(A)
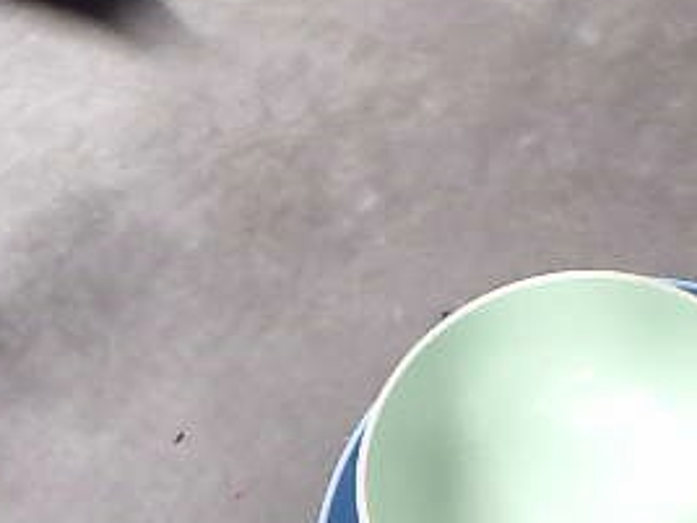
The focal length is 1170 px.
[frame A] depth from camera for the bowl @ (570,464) Its depth is about 0.413 m.
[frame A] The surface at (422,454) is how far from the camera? Close to 0.402 m.
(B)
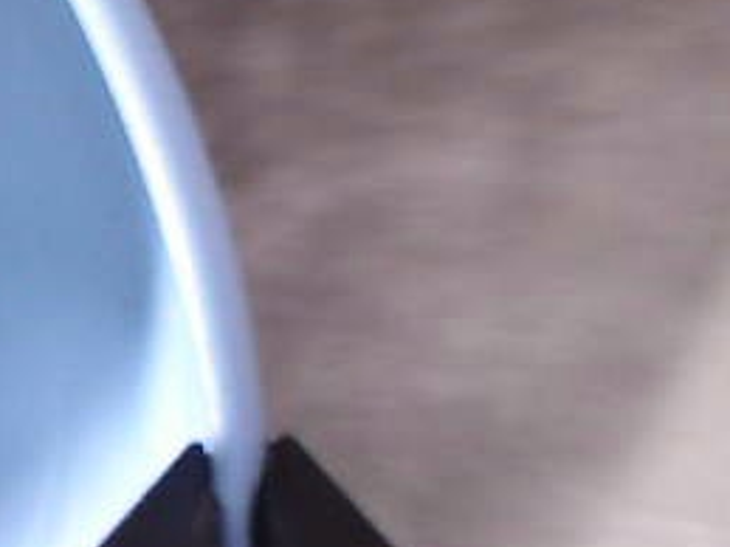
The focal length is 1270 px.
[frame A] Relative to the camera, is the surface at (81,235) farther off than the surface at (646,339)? Yes
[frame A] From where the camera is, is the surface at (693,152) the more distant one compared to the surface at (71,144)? No
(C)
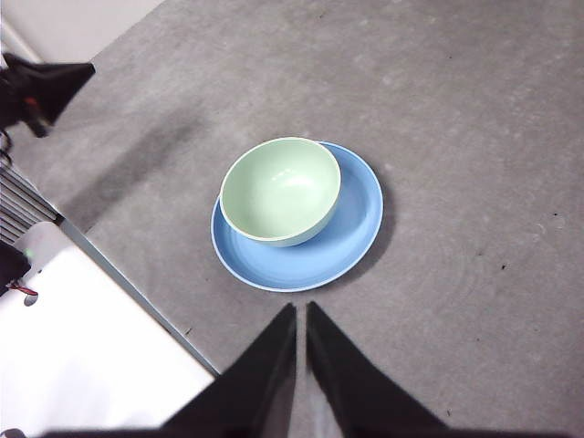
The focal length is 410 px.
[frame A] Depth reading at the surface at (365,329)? The surface at (365,329) sits about 0.492 m away.
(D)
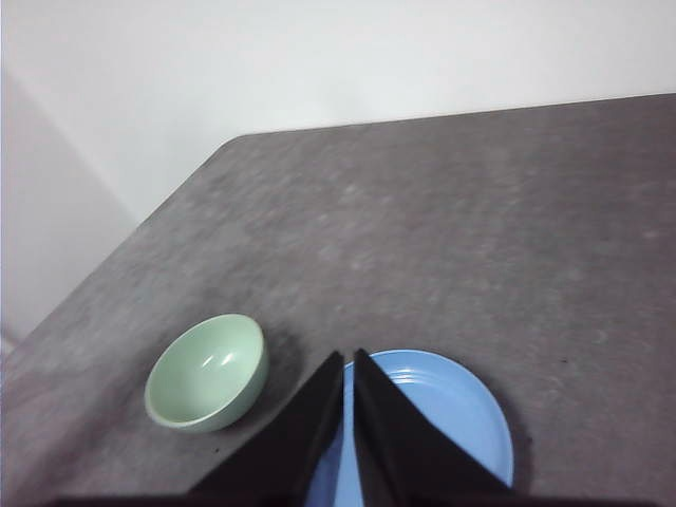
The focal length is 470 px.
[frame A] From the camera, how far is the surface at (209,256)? It's about 0.550 m away.
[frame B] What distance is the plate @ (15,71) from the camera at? It's about 0.143 m away.
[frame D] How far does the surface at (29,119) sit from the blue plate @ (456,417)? About 1.317 m, straight-line.
